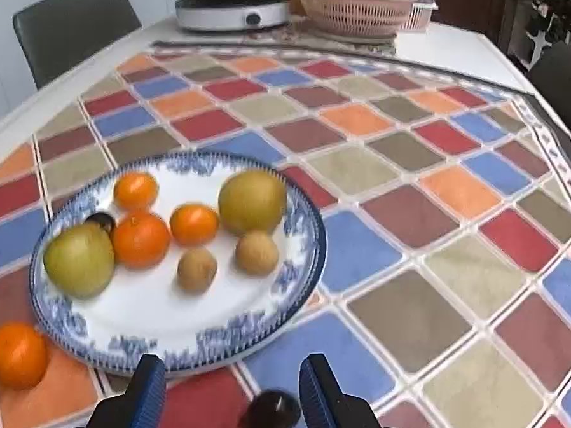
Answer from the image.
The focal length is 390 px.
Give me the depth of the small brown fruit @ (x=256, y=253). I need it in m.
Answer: Roughly 0.250m.
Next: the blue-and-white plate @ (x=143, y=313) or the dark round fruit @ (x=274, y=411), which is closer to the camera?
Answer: The dark round fruit is nearer.
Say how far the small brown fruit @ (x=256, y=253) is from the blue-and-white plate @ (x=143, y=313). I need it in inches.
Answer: Around 3.2in, point to point.
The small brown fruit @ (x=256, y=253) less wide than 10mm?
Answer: Nope.
